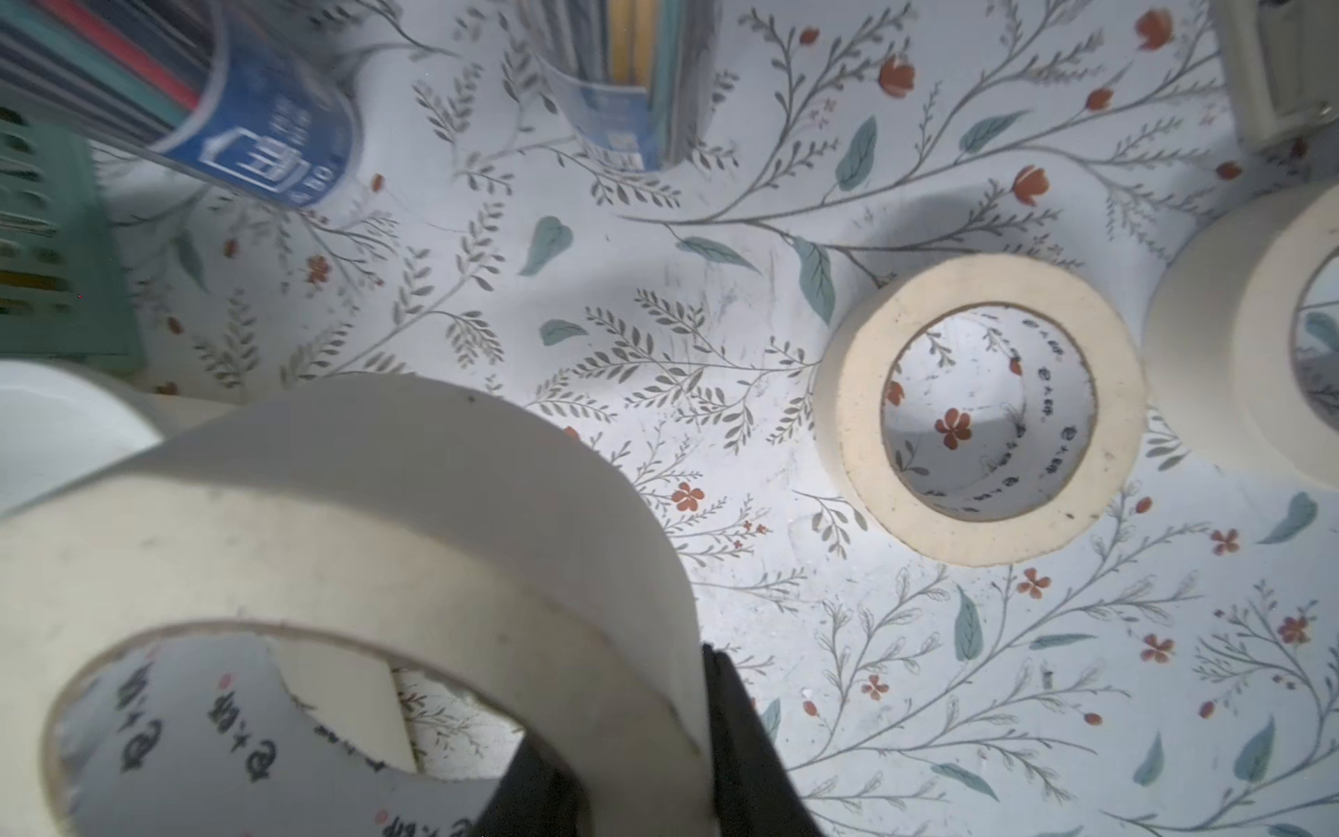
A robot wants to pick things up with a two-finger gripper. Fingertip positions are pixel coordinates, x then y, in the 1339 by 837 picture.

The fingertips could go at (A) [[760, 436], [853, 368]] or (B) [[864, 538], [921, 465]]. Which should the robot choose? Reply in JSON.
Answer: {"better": "B", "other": "finger_hits_object"}

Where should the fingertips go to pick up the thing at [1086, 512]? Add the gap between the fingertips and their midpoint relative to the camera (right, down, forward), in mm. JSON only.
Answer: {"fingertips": [[918, 564], [937, 467]], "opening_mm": 43, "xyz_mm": [128, 45, 216]}

